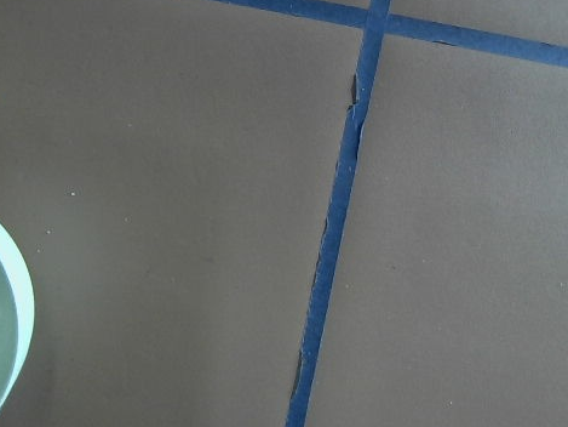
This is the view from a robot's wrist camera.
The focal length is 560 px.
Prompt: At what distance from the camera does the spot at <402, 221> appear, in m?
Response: Looks like 0.296 m.

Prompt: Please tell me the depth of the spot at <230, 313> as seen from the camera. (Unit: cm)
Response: Roughly 30.3 cm from the viewpoint.

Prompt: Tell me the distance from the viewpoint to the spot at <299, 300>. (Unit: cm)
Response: 30.2 cm from the camera.

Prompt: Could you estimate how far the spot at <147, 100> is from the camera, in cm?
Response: Its depth is about 28.7 cm.

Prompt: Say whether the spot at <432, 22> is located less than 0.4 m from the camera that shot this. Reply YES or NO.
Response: YES

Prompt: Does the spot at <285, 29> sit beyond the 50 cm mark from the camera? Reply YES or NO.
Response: NO

